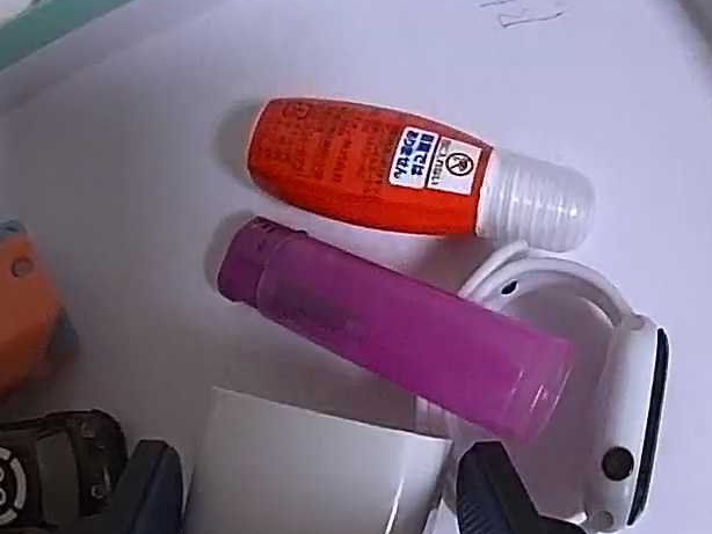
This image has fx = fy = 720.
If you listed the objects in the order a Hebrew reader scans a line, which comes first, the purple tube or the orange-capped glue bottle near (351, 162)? The purple tube.
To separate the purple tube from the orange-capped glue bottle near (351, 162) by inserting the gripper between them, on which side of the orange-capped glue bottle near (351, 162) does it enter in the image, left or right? Right.
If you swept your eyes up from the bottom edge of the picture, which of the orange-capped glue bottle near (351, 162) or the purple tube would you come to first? The purple tube.
